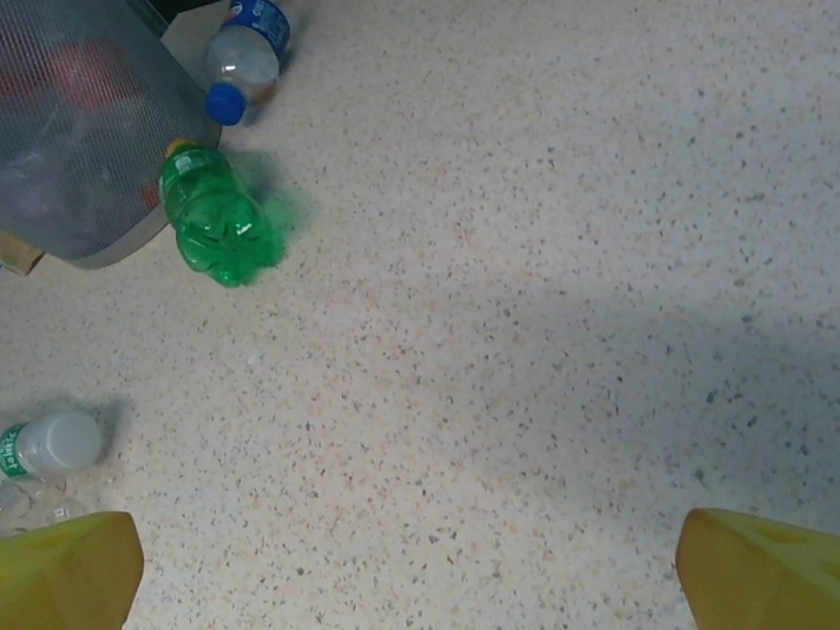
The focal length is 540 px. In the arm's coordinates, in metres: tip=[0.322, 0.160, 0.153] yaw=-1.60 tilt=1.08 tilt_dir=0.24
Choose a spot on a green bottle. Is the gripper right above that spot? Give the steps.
Green bottle: at (226, 238)
Going straight down, the gripper lands at: (575, 610)
Offset right in the picture ≈ -0.171 m
Offset up in the picture ≈ 0.217 m
Picture right, in the arm's axes = (cos(yaw), sin(yaw)) = (cos(-1.60), sin(-1.60)) = (-0.029, -1.000)
Picture up, in the arm's axes = (-sin(yaw), cos(yaw)) = (1.000, -0.029)
Move = offset right · picture right + offset up · picture up = -0.171 · (-0.029, -1.000) + 0.217 · (1.000, -0.029) = (0.222, 0.165) m
Goal = tip + move = (0.322, 0.160) + (0.222, 0.165) = (0.544, 0.325) m
Length of the move = √(0.222² + 0.165²) = 0.277 m
Lined up (within 0.02 m)? 0.277 ≥ 0.02, so no
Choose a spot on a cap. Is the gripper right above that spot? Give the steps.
Cap: at (226, 103)
Going straight down, the gripper lands at: (575, 610)
Offset right in the picture ≈ -0.208 m
Offset up in the picture ≈ 0.382 m
Picture right, in the arm's axes = (cos(yaw), sin(yaw)) = (cos(-1.60), sin(-1.60)) = (-0.029, -1.000)
Picture up, in the arm's axes = (-sin(yaw), cos(yaw)) = (1.000, -0.029)
Move = offset right · picture right + offset up · picture up = -0.208 · (-0.029, -1.000) + 0.382 · (1.000, -0.029) = (0.388, 0.197) m
Goal = tip + move = (0.322, 0.160) + (0.388, 0.197) = (0.710, 0.357) m
Length of the move = √(0.388² + 0.197²) = 0.435 m
Lined up (within 0.02 m)? 0.435 ≥ 0.02, so no
